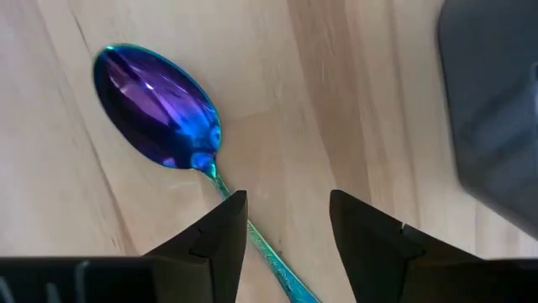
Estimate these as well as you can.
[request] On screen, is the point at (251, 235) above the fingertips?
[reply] No.
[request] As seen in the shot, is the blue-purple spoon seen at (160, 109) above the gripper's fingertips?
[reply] Yes.
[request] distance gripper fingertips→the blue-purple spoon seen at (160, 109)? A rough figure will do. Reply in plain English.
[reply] 7 cm in a straight line.
